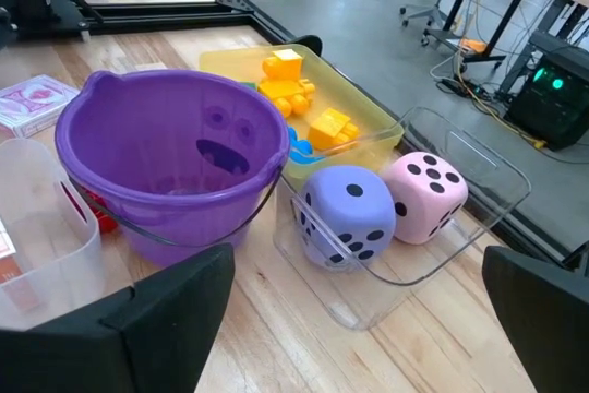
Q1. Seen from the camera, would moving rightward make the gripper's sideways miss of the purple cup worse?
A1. yes

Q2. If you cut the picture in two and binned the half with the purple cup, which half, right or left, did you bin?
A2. left

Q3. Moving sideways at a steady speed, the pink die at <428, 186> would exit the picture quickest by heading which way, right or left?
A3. right

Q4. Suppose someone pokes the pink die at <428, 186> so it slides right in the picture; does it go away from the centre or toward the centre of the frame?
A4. away from the centre

